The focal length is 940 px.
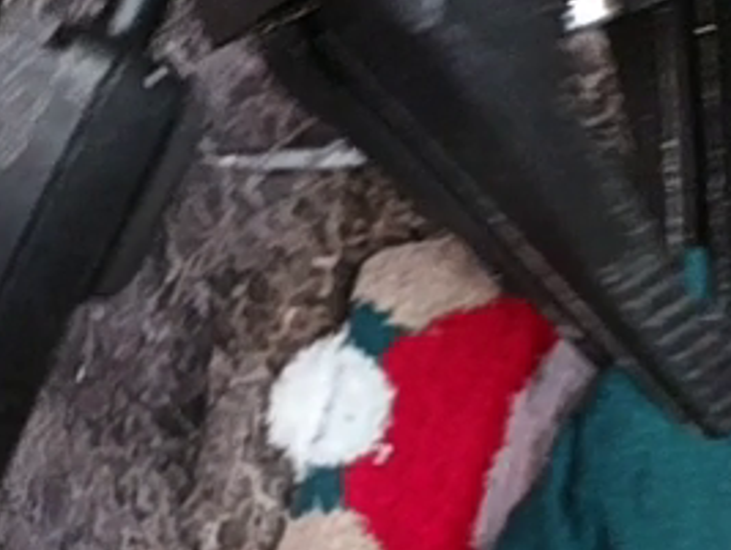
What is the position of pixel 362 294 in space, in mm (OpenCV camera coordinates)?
(0, 3, 160)

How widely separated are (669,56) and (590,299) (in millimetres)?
38

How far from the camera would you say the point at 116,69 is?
7.6 cm

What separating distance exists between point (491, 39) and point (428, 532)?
8.2 cm

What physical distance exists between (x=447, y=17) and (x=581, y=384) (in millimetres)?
76

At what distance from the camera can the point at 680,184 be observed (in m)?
0.123

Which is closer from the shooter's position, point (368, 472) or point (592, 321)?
point (592, 321)

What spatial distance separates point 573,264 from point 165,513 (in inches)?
3.56

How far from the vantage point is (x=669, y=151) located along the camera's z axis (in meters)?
0.123

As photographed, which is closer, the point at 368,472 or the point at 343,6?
the point at 343,6

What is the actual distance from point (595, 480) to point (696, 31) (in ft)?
0.201

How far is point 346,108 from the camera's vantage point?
109 mm

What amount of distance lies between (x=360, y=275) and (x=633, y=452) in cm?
6.2

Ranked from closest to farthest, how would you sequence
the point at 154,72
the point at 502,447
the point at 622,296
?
the point at 154,72
the point at 622,296
the point at 502,447

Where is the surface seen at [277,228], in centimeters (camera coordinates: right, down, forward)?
(-1.6, -0.8, 16.9)

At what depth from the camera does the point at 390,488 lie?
0.143 m

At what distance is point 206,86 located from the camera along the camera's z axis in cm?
18.1

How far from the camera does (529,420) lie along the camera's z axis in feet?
0.467

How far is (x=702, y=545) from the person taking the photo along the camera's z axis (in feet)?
0.375

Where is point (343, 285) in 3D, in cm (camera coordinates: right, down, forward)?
(-0.4, 0.2, 16.3)

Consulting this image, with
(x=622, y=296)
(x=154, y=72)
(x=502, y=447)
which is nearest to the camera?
(x=154, y=72)

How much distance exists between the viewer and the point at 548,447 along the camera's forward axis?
139mm

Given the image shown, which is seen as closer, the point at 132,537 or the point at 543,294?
the point at 543,294
